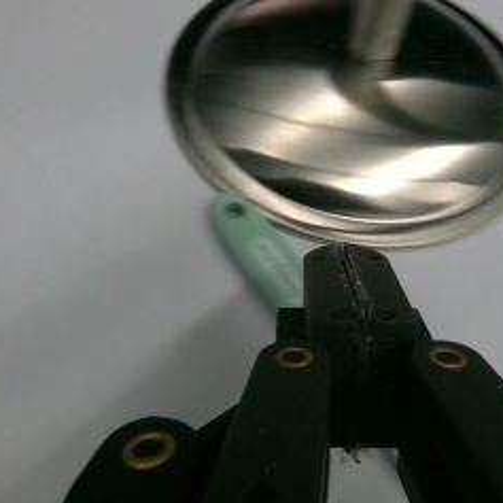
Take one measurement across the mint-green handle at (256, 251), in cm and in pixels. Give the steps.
True span ≈ 1.8 cm
Edge pixels: (239, 266), (282, 231)
Span in pixels = √((282 − 239)² + (266 − 231)²) = 55 px
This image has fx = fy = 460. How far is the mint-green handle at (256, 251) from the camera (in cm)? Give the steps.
Distance from the camera = focal length × true span ÷ span in pixels = 460 × 1.8 ÷ 55 = 15.1 cm
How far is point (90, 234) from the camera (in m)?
0.146
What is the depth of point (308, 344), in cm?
7.4
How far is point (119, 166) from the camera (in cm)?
15.9
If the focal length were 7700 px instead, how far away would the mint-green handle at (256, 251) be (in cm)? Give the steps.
Distance from the camera = focal length × true span ÷ span in pixels = 7700 × 1.8 ÷ 55 = 252.0 cm
